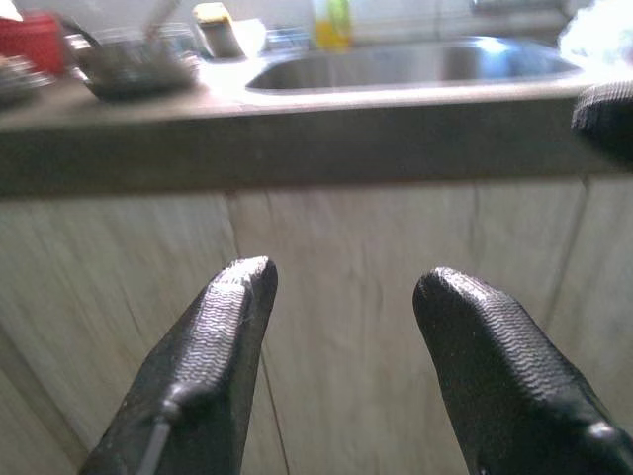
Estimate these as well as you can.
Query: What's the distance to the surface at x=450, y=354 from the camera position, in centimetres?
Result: 8.5
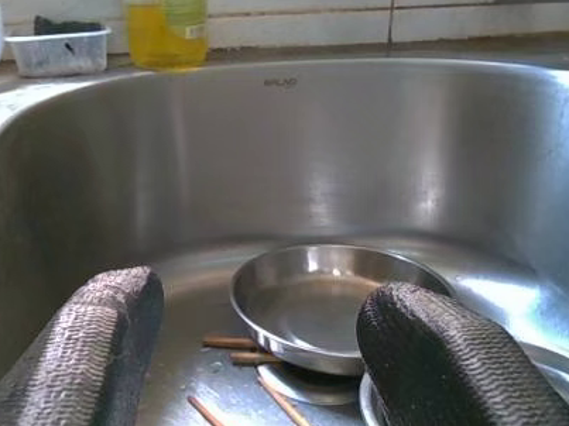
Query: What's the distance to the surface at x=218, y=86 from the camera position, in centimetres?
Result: 50.2
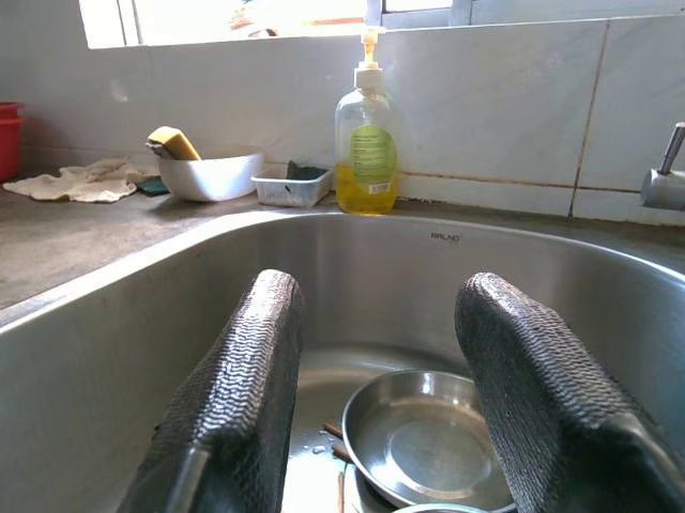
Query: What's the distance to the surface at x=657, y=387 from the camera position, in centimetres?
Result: 33.1
